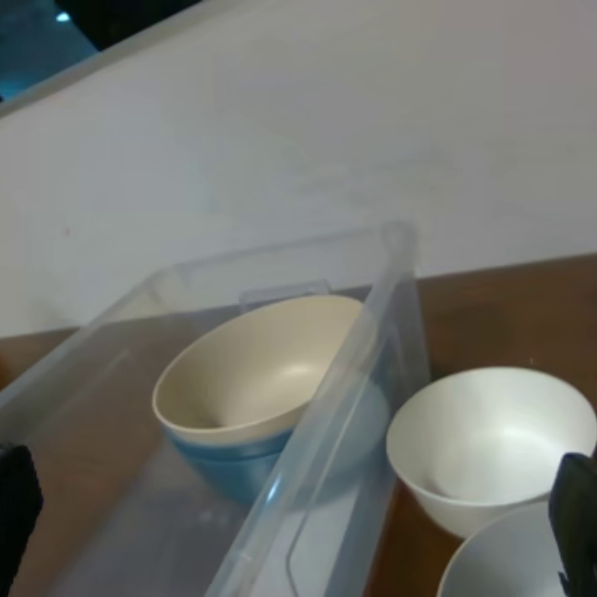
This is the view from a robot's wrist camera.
The lateral offset of the container located at column 138, row 533 from the gripper fingertips is 11.4 centimetres left.
The forward distance from the fingertips along the approach axis to the container located at column 138, row 533 is 22.2 centimetres.
Seen from the wrist camera, the container located at column 138, row 533 sits off the gripper axis vertically, at 26.0 centimetres down.
